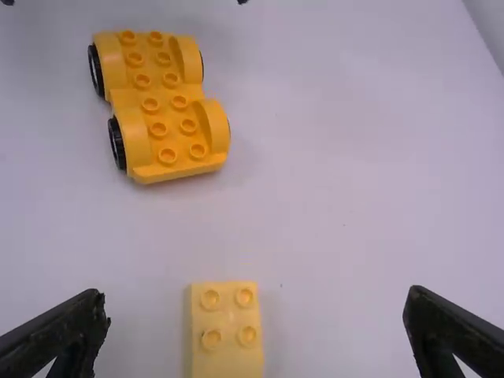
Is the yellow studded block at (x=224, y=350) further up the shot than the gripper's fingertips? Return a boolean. False.
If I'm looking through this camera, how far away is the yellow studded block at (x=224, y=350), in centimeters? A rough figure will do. The distance between the camera and the yellow studded block at (x=224, y=350) comes out to 13 cm.
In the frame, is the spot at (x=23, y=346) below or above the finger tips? The spot at (x=23, y=346) appears below the finger tips in the frame.
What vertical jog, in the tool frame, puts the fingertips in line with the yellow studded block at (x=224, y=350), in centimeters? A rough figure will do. The up/down move of the end effector in its own frame that lines it up with the yellow studded block at (x=224, y=350) is 4 cm down.
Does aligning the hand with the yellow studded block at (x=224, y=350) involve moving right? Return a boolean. false
